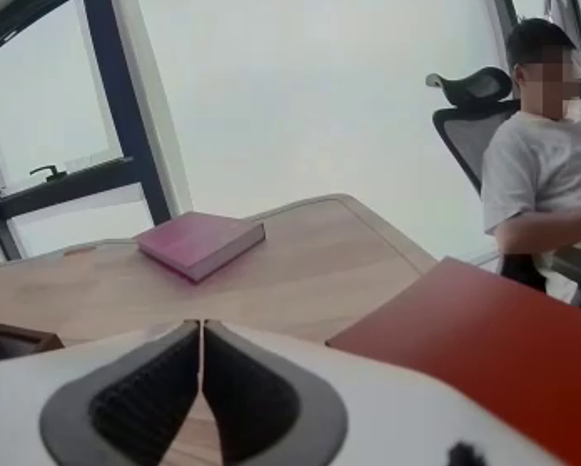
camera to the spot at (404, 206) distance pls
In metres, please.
Its depth is about 1.140 m.
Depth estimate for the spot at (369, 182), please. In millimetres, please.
Close to 1060 mm.
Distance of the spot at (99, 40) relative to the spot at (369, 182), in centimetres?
It comes to 116.6 cm.
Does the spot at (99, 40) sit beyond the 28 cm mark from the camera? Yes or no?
Yes
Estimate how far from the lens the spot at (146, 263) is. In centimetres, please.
It's roughly 42.2 cm from the lens.
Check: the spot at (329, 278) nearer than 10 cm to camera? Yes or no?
No
